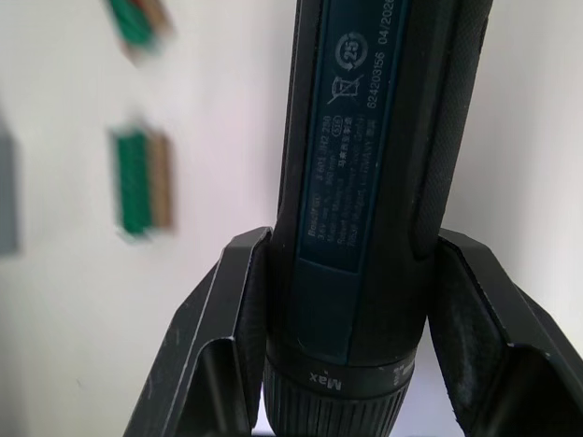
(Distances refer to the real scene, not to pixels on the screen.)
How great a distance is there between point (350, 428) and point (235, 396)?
0.03 metres

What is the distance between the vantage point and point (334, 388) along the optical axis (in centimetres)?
7.9

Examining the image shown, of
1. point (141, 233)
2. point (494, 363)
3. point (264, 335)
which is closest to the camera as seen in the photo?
point (494, 363)

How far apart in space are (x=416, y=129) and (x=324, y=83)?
1.8 centimetres

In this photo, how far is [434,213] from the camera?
0.07 m

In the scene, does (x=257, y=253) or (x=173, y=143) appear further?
(x=173, y=143)

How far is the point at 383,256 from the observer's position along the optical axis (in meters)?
0.07

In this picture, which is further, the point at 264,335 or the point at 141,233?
the point at 141,233

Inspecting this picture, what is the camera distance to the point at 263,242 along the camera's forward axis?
84 mm

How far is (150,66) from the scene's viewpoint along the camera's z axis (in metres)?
0.17

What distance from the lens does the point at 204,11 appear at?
158 millimetres

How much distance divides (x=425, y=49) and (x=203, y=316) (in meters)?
0.06

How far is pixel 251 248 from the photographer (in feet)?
0.26

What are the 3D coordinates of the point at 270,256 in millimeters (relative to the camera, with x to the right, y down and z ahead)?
(-5, 9, 83)

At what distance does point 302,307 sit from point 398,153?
0.04m

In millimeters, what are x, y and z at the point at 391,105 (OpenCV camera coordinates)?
(17, -19, 62)

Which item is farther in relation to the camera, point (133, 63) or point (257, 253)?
point (133, 63)

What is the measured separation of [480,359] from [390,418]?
1.32 inches

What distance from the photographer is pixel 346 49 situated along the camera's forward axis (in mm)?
63

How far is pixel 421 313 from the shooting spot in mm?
80

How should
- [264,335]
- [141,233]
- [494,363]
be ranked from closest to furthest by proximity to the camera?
1. [494,363]
2. [264,335]
3. [141,233]

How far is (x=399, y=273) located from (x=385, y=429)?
41 millimetres

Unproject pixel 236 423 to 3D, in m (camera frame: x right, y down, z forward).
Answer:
(-0.010, 0.037, 0.067)
